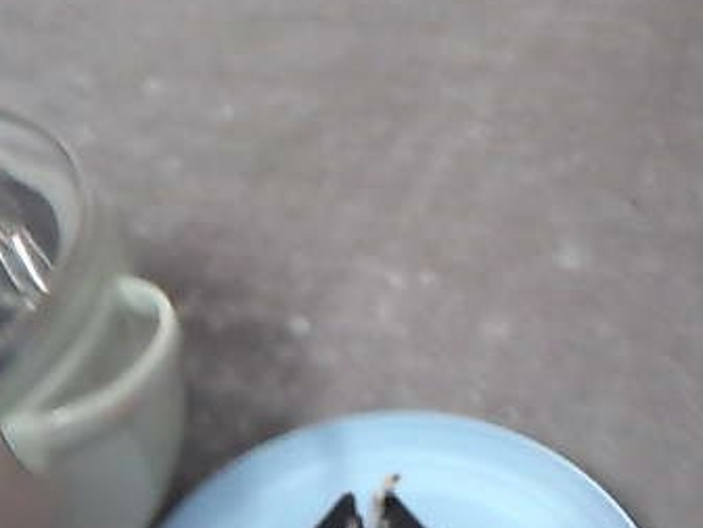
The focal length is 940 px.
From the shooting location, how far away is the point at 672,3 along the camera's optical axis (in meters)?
0.68

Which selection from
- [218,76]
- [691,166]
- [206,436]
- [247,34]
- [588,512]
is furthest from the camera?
[247,34]

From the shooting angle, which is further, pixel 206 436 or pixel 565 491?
pixel 206 436

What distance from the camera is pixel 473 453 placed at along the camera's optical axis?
0.38 metres

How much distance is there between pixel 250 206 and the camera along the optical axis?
0.57 meters

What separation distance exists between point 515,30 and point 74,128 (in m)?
0.32

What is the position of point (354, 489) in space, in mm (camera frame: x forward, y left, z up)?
(388, -1, -94)

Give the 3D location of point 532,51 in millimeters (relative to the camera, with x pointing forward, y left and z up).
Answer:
(659, -124, 145)

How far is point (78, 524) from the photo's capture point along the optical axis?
1.047 feet

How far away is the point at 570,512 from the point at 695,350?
11.5 centimetres

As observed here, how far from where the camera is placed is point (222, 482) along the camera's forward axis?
379mm

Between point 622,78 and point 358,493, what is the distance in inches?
14.01

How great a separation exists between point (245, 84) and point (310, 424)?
0.34m

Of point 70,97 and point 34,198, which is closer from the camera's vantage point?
point 34,198

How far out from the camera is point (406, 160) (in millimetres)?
582

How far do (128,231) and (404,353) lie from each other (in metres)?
0.21

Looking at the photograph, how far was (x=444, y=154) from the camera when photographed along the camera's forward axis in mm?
581

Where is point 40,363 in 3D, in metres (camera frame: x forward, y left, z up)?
(0.301, 0.099, -0.032)

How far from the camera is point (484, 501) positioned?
14.68 inches

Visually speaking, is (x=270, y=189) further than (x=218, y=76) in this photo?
No

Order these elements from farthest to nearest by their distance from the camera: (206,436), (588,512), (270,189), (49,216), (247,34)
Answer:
(247,34) > (270,189) > (206,436) > (49,216) > (588,512)

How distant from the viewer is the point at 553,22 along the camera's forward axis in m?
0.69

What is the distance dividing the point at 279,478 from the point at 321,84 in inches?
14.10
